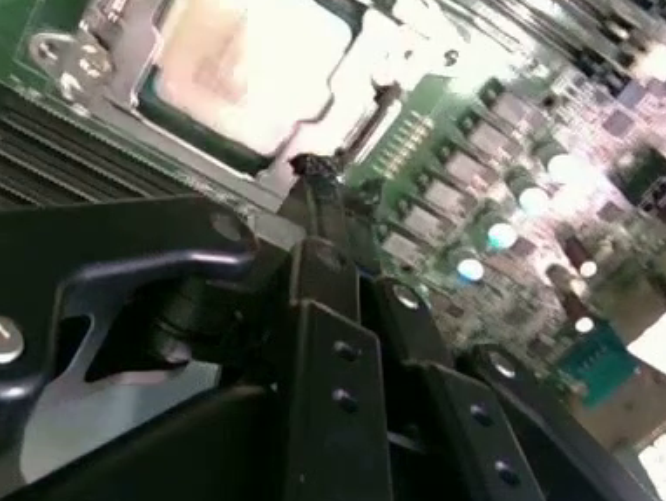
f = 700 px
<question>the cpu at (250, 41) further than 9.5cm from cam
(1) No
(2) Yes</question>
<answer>2</answer>
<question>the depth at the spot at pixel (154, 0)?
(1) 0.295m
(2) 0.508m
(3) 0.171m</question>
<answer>3</answer>
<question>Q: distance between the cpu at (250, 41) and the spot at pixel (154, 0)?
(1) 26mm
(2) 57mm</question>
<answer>1</answer>
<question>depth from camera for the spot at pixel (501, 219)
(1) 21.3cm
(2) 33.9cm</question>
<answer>1</answer>
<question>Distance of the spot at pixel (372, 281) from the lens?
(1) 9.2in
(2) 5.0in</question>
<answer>2</answer>
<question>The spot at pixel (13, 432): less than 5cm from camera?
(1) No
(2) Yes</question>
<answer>1</answer>
